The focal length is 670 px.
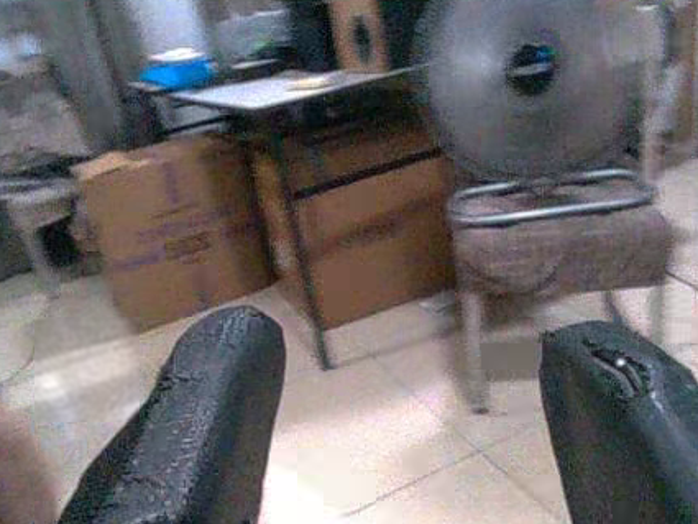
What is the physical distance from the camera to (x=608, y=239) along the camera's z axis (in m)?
1.186

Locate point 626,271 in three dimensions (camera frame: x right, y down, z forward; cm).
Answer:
(49.5, 1.8, 119.3)

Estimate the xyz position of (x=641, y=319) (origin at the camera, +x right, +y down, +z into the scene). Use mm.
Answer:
(703, 139, 1604)

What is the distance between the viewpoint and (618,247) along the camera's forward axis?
118.3 centimetres

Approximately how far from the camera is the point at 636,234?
1.179 meters

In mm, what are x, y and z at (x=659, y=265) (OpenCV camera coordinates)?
(549, 6, 1184)

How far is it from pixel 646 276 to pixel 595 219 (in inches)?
5.36

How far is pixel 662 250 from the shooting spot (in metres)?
1.174

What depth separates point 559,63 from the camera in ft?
3.924

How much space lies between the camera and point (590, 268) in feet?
3.940

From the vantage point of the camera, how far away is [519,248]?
3.993ft

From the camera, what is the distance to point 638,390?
0.075 m

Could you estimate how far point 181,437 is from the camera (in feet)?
0.215
